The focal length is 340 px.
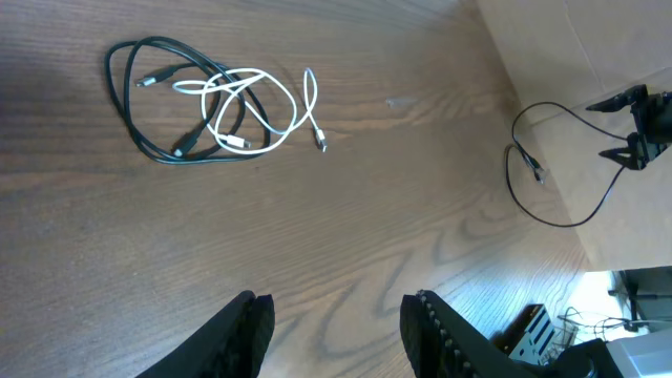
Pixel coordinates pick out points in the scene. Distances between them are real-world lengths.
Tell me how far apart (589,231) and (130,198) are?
100.5 centimetres

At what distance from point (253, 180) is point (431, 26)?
56.2cm

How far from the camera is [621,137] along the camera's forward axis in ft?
2.538

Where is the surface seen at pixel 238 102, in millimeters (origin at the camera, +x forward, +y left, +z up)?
(385, 113, 99)

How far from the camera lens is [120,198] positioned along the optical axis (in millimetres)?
289

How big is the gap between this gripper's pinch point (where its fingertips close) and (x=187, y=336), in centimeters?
25.1

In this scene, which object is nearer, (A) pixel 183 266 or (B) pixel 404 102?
(A) pixel 183 266

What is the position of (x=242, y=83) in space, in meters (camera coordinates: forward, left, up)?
(0.386, 0.110, 0.120)

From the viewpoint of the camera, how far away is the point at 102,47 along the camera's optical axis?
1.031 ft

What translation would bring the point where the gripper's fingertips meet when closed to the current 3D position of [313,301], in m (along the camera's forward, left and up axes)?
(0.276, 0.027, -0.089)

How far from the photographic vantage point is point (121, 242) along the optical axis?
0.281 m

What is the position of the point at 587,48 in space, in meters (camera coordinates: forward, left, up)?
(0.779, -0.574, 0.325)

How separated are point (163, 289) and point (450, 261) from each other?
0.408 m

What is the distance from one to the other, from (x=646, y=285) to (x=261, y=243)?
4.322 metres

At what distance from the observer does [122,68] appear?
320 millimetres

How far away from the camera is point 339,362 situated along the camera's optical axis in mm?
370

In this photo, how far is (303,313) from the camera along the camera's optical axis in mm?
361

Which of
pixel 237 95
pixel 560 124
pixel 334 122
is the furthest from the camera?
pixel 560 124

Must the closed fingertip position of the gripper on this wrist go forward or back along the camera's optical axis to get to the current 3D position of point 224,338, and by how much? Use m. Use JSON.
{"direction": "back", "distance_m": 0.027}

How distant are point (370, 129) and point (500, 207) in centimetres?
34.6

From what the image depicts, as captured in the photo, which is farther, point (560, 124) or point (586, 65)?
point (560, 124)

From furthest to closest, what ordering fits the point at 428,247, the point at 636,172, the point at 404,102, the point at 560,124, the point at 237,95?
the point at 560,124 → the point at 636,172 → the point at 404,102 → the point at 428,247 → the point at 237,95

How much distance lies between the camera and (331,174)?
1.435ft

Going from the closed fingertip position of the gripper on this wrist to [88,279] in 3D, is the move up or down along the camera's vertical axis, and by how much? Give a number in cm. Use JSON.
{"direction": "down", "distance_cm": 3.6}

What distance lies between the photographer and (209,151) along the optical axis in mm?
349

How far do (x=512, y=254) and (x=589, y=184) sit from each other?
37.1cm

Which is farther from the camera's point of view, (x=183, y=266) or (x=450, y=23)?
(x=450, y=23)
